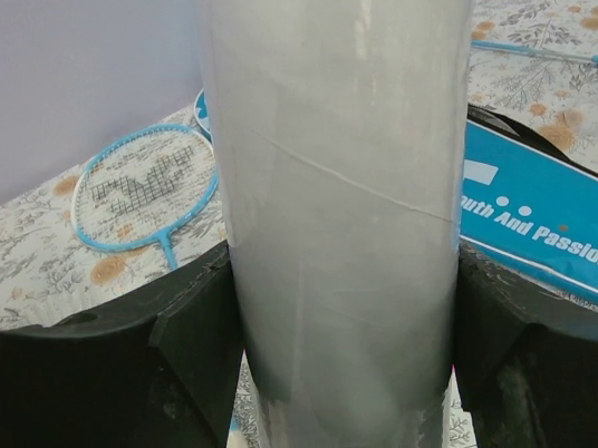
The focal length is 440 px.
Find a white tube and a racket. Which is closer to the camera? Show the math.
White tube: at (335, 13), depth ≈ 7.1 cm
Racket: at (152, 181), depth ≈ 58.4 cm
Compare the depths: 7.1 < 58.4
Closer: white tube
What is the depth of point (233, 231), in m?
0.098
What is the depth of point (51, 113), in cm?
60.2
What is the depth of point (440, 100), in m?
0.083
